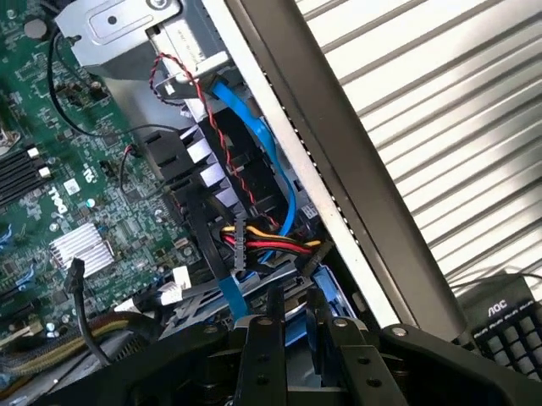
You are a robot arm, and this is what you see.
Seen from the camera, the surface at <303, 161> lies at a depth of 18.0cm.
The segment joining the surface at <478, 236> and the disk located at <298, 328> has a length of 27.2cm.
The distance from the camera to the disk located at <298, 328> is 22.3cm.
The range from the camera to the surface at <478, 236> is 37.7cm.
